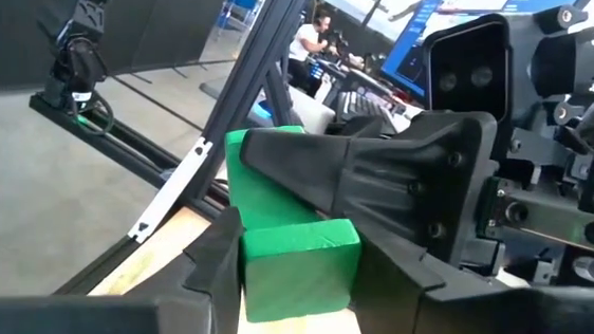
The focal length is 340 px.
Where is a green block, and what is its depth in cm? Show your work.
Position in the image: (301, 257)
Endpoints: (245, 277), (357, 263)
Span in pixels = sqrt((357 - 245)^2 + (277 - 263)^2) = 113 px
Actual span: about 2.9 cm
Distance = focal length * actual span / span in pixels = 340 * 2.9 / 113 = 8.7 cm
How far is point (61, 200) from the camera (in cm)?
144.0
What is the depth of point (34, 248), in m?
1.195
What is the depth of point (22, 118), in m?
1.746
